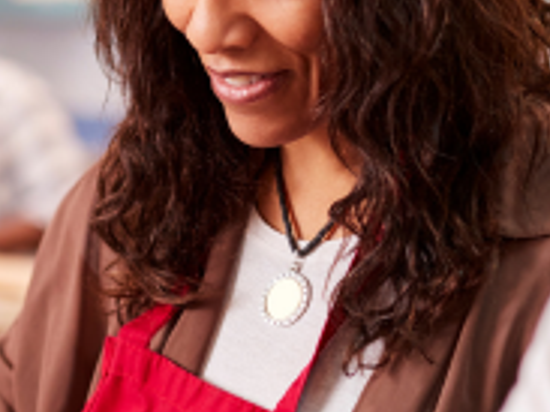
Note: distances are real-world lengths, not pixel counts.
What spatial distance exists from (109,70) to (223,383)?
40 centimetres

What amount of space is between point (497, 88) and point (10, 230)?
3338mm

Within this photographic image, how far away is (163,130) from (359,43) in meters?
0.30

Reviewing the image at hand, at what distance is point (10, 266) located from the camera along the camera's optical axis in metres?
4.31

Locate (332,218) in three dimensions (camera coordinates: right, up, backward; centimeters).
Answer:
(5, -1, -147)

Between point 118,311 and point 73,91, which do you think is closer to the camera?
point 118,311

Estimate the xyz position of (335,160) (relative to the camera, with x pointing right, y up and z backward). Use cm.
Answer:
(6, 5, -154)

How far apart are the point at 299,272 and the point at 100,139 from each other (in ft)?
16.8

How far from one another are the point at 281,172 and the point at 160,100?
0.15 meters

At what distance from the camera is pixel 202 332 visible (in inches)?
59.3

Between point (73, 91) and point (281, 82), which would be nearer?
point (281, 82)

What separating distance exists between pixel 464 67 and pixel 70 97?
5.61 m

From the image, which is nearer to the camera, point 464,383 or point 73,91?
point 464,383

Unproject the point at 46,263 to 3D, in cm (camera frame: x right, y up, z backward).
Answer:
(-25, -6, -167)

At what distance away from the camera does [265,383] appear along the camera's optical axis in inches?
57.4

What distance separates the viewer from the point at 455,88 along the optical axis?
1.44 m

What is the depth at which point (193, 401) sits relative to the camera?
4.77 feet

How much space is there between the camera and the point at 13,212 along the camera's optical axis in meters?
4.91

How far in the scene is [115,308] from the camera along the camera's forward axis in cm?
159

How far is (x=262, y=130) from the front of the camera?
4.77 ft

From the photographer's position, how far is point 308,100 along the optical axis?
147 centimetres
